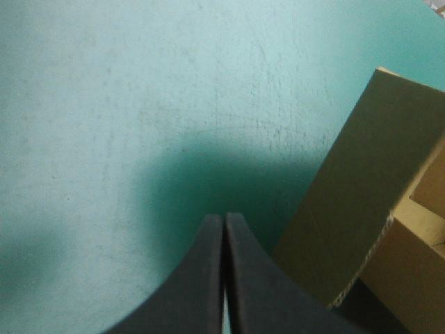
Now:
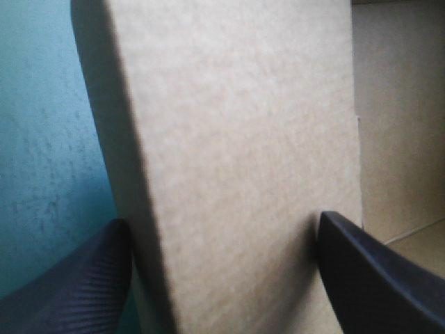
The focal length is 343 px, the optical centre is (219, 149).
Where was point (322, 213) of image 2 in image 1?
on the gripper
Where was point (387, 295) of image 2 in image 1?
on the gripper
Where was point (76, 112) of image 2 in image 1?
[288, 67]
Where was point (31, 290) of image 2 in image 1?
on the gripper
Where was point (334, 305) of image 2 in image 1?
on the gripper
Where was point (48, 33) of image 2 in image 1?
out of view
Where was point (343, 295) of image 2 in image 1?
on the gripper
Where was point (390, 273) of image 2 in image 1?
on the gripper
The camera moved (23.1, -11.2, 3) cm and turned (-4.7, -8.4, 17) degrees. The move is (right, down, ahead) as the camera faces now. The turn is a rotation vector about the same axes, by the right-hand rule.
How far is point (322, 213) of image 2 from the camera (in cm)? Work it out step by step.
Same point in image 1: it moves with the camera, so can't triangulate
Depth by eye: about 11.4 cm
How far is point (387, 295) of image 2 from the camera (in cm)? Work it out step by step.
Same point in image 1: it moves with the camera, so can't triangulate
Depth by eye: about 7.5 cm
